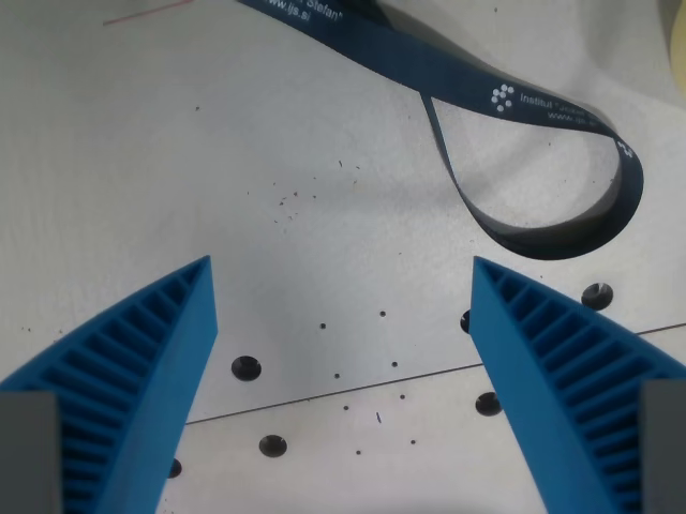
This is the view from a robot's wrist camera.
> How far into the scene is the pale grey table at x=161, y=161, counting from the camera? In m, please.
Its depth is about 0.34 metres.
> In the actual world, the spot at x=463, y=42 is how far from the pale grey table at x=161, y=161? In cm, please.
16 centimetres or so.
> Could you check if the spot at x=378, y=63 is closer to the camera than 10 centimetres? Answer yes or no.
no
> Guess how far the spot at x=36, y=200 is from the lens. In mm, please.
About 343 millimetres.
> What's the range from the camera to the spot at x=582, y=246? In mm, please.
About 357 millimetres.
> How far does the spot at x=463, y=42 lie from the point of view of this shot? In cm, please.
31 centimetres, roughly.
